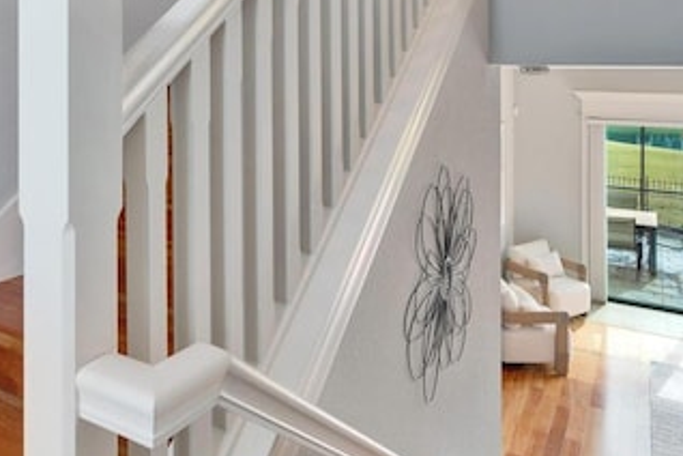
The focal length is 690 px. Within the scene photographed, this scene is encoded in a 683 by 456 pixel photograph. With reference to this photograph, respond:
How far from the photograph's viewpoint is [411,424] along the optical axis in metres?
1.70

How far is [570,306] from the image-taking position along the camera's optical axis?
7.29 meters

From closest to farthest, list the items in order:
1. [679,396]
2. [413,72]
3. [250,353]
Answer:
[250,353], [413,72], [679,396]

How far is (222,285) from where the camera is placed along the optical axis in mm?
1004

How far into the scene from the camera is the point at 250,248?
3.68 feet

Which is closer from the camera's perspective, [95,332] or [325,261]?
[95,332]

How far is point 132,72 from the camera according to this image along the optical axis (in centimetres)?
80

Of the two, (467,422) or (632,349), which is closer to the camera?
(467,422)

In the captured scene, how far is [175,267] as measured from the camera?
93 centimetres

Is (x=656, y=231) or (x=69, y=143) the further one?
(x=656, y=231)

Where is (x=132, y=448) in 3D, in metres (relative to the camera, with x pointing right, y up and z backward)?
(-0.26, -0.27, -0.85)

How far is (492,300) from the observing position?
2.52m

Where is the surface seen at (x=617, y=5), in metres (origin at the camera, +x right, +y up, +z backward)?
(0.82, 0.66, -2.09)

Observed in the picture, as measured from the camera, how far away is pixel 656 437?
17.0 feet

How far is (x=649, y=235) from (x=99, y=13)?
8.03 metres

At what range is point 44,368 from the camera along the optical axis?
28.4 inches

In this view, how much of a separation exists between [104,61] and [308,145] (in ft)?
1.91

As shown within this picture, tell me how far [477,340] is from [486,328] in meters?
0.13

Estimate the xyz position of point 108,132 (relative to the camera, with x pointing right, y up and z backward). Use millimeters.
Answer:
(-249, 102, -722)

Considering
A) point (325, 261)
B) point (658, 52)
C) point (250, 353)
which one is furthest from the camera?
point (658, 52)

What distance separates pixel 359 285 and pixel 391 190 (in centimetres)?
25

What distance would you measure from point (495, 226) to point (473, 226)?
0.34 m

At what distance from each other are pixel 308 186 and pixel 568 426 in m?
4.67
